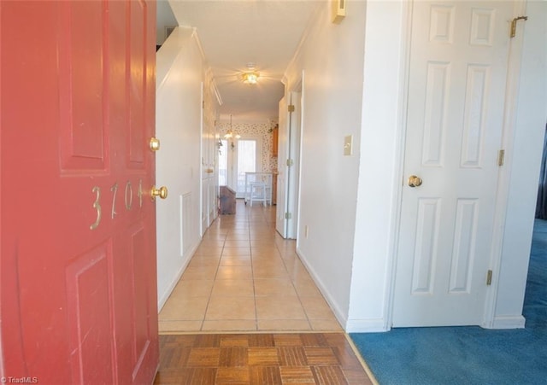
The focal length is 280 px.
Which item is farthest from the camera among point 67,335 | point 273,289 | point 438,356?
point 273,289

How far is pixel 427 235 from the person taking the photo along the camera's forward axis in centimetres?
162

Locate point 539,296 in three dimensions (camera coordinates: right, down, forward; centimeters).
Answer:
(205, 80, 212)

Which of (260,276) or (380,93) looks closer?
(380,93)

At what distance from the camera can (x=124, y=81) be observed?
845 mm

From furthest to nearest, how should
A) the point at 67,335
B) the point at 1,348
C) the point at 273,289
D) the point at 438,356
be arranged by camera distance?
the point at 273,289, the point at 438,356, the point at 67,335, the point at 1,348

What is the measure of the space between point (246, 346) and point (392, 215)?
3.54ft

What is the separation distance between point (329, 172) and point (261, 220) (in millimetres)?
3049

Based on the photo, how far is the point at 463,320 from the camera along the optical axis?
1692mm

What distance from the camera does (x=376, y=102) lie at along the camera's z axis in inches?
58.5

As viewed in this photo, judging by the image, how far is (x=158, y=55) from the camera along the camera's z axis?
212 cm

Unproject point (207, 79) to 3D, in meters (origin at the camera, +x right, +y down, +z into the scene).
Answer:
(-0.91, -1.55, 3.78)

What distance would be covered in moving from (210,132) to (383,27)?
320 centimetres

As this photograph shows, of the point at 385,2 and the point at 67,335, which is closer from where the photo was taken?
the point at 67,335

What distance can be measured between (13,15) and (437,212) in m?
1.84

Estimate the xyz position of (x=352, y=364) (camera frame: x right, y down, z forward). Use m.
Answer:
(0.39, 0.85, 1.35)

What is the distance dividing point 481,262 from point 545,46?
127cm

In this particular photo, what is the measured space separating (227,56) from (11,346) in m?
3.53

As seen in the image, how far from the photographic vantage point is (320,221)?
2.28 meters

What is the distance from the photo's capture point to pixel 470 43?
152cm

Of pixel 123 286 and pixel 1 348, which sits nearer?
pixel 1 348

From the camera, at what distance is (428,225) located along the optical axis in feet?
5.27

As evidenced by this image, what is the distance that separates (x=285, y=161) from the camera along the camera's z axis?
3.72 metres
